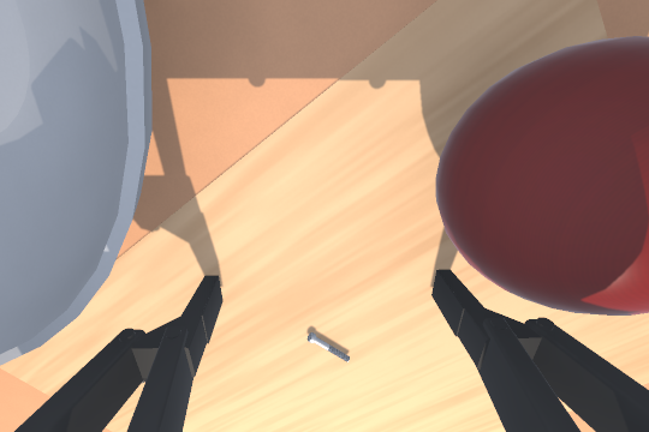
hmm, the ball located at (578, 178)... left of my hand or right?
Right

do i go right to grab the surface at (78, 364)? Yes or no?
No

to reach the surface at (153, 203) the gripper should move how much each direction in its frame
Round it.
7 cm to the left, 4 cm up, 1 cm forward

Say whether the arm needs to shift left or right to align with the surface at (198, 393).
Left

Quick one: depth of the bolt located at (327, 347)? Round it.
Around 15 cm

